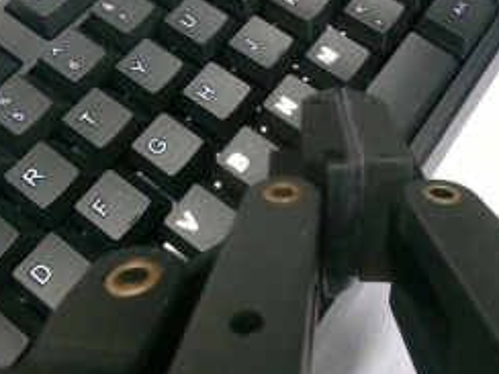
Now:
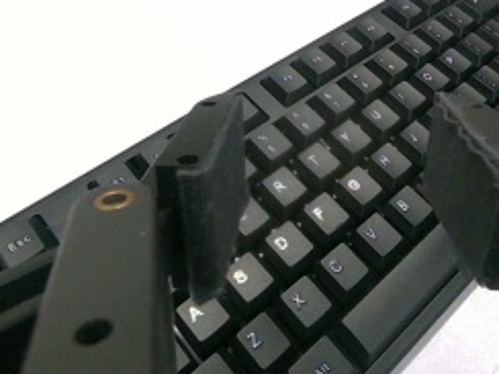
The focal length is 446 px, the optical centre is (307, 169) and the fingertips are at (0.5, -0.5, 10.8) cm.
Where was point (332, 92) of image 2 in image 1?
[117, 0]
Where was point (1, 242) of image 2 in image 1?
out of view
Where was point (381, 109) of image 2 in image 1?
[197, 9]
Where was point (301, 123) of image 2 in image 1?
[67, 63]
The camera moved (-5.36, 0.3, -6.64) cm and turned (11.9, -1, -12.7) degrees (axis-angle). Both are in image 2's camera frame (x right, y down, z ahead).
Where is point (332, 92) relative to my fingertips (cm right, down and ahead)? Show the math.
Same point in image 1: (117, 0)
Lens distortion: small
With the camera's turn undone = (117, 0) rotated by (-11.9, 1, 12.7) degrees = (166, 66)
Parallax in x = 166 − 332 = -166 px
Pixels from centre = 166 − 307 = -141 px
Depth = (focal length × move right − pixels from centre × move ahead) ÷ parallax = (446 × (-5.36) − (-141) × (-6.64)) ÷ (-166) = (-2390.56 − 936.24) ÷ (-166) = -3326.8 ÷ (-166) = 20.0 cm
Right of the camera = (x − centre x) × depth ÷ focal length = (332 − 307) × 20.0 ÷ 446 = 1.1 cm
Down from the camera = (y − centre y) × depth ÷ focal length = (92 − 169) × 20.0 ÷ 446 = -3.5 cm
Offset = (right, down, depth) − fingertips = (1.1, -3.5, 20.0) − (0.5, -0.5, 10.8) = (0.6, -3.0, 9.2) cm
Would closing now pinch that exact spot? no
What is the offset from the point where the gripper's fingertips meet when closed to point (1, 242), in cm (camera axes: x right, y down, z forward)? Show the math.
Same point in image 1: out of view, so can't triangulate
Estimated depth ≈ 14.9 cm
Right of the camera ≈ -10.4 cm
Down from the camera ≈ 2.5 cm
Offset = (right, down, depth) − fingertips = (-10.4, 2.5, 14.9) − (0.5, -0.5, 10.8) = (-10.9, 3.0, 4.1) cm
Would closing now pinch that exact spot? no
